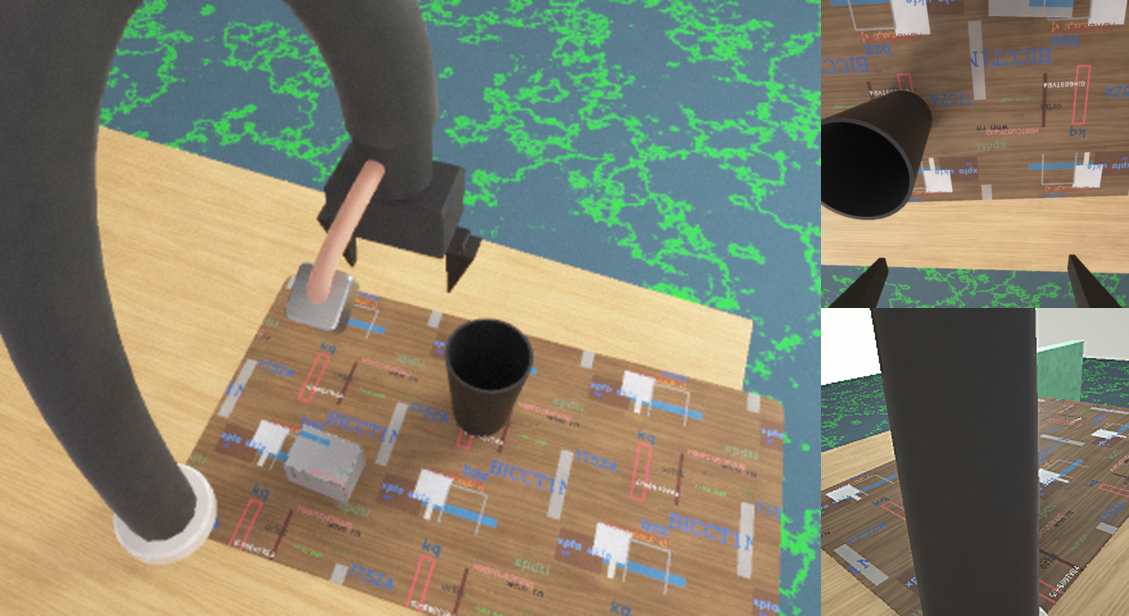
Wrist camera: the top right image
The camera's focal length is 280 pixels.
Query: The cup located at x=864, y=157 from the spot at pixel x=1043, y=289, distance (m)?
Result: about 1.405 metres
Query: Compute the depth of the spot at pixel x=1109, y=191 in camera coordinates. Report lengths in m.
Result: about 0.313 metres
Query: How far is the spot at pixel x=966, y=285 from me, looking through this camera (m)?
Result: about 1.416 metres
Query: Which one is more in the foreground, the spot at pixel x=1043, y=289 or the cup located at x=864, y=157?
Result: the cup located at x=864, y=157
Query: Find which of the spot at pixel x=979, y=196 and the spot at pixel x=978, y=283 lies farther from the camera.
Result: the spot at pixel x=978, y=283
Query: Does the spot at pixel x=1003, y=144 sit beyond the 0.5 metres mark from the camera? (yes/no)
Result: no
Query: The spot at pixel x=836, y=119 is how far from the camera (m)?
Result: about 0.173 metres
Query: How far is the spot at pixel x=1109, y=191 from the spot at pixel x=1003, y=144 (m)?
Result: about 0.139 metres
